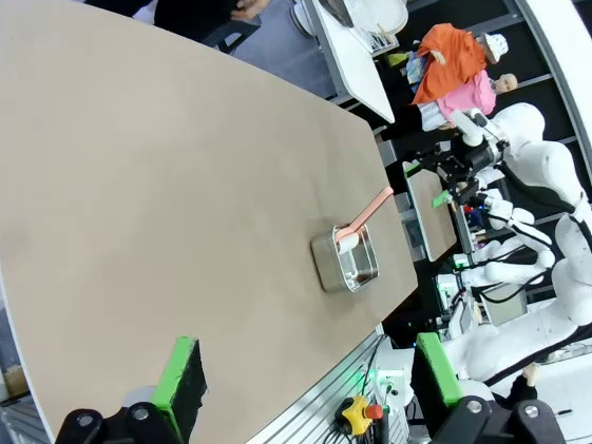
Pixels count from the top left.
depth of the point at column 548, row 94 relative to the point at column 169, row 99, how much more
Use centimeters. Digits only.
Answer: 297.6
Tell me the distance from the viewpoint to the table at pixel column 157, row 191. Use centimeters. Digits only.
Answer: 43.9
How far into the scene is the point at column 531, row 27, counting from the camera? Use centimeters. Digits only.
Answer: 338.6
Which is more close to camera, the point at column 10, row 64 or the point at column 309, row 55?
Answer: point at column 10, row 64
Tell me how far into the scene the point at column 504, row 276 sits, measured from the camera. Use centimeters. Digits only.
Answer: 188.4
does the camera sit more than 17 cm from the point at column 23, row 140
Answer: Yes.
